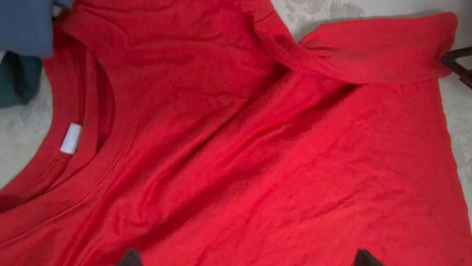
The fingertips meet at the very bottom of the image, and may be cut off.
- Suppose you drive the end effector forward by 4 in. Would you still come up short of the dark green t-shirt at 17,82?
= yes
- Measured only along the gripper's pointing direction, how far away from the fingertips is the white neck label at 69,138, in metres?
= 0.12
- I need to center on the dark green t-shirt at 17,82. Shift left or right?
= left
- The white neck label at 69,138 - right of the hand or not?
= no
